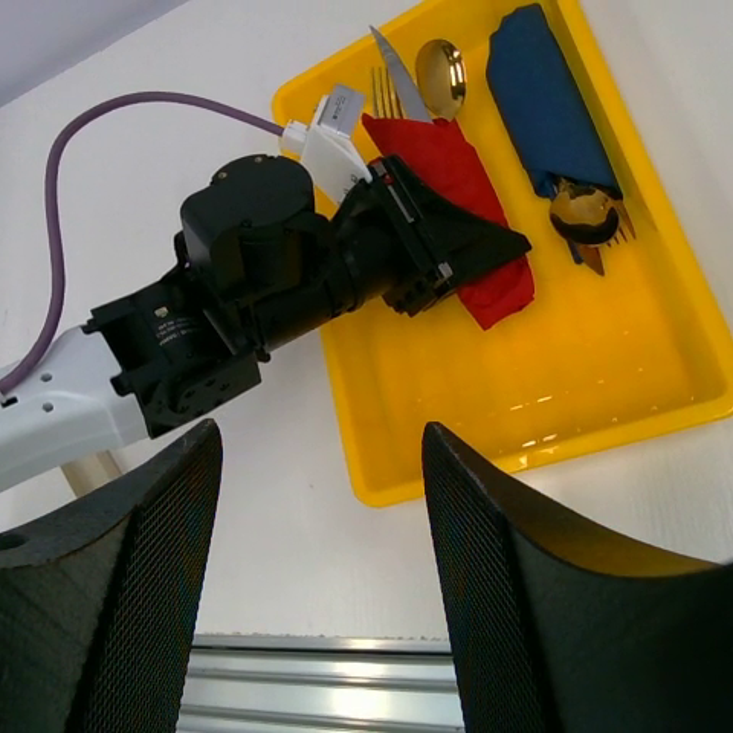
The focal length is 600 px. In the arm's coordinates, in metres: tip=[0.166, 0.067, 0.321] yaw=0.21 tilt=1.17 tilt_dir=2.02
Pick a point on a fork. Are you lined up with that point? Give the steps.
Fork: pixel (382, 95)
Where the gripper would land if lowered straight down: (541, 484)
Offset right in the picture ≈ -0.096 m
Offset up in the picture ≈ 0.322 m
Picture right, in the arm's axes = (cos(yaw), sin(yaw)) = (cos(0.21), sin(0.21)) = (0.978, 0.208)
Picture up, in the arm's axes = (-sin(yaw), cos(yaw)) = (-0.208, 0.978)
Move = offset right * picture right + offset up * picture up = -0.096 * (0.978, 0.208) + 0.322 * (-0.208, 0.978) = (-0.161, 0.295) m
Target = tip + move = (0.166, 0.067) + (-0.161, 0.295) = (0.005, 0.362) m
Length of the move = sqrt((-0.161)^2 + 0.295^2) = 0.336 m
Lined up (within 0.02 m)? 0.336 >= 0.02, so no
